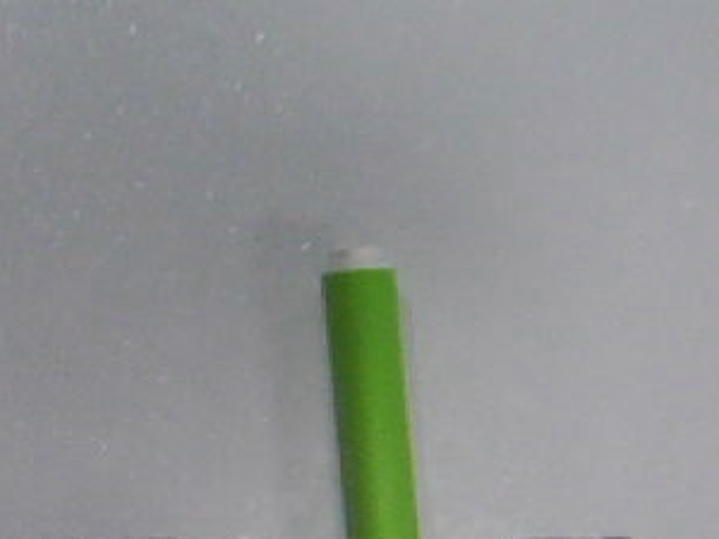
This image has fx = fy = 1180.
What distance is there between the surface at x=106, y=430 and the surface at x=379, y=475? Answer in m.
Answer:
The distance is about 0.061 meters.
depth from camera for the surface at x=106, y=430
Answer in m.
Answer:
Depth: 0.253 meters.
Checking: how far is the surface at x=547, y=365 from my camera right now? Answer in m.
Answer:
Somewhere near 0.260 meters.
does the surface at x=51, y=374 sit further than 0.5 meters away from the lens
(yes/no)
Answer:
No.
How far off is the surface at x=379, y=475 from whoever took this picture? Answer in m.
Answer:
Somewhere near 0.242 meters.
Give me the depth of the surface at x=629, y=200. Answer in m.
Answer:
Its depth is about 0.264 meters.
